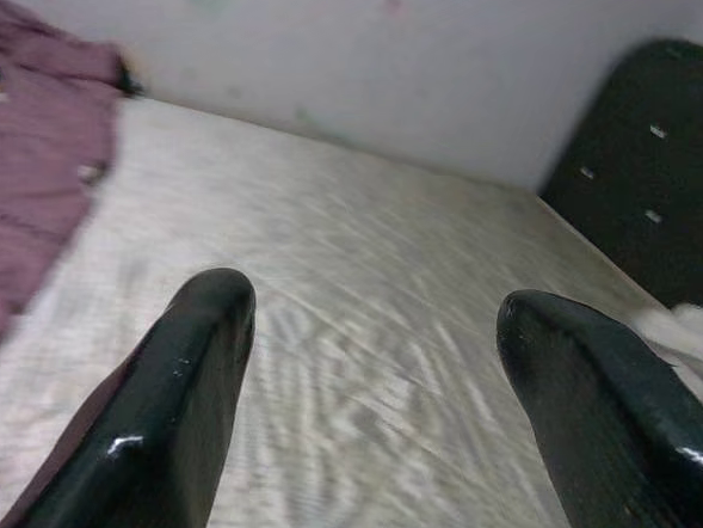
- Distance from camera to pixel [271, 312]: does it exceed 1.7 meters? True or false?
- False.
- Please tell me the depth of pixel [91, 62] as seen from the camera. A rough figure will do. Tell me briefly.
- Looks like 1.04 meters.
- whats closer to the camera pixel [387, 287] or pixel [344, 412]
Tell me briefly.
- The closer one is pixel [344, 412].
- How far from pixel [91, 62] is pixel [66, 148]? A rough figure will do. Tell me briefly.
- Somewhere around 0.35 meters.
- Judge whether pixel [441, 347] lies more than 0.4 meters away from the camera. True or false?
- True.
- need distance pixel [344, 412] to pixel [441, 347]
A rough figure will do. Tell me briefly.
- I'd say 0.23 meters.
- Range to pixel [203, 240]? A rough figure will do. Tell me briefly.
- It's about 0.77 meters away.
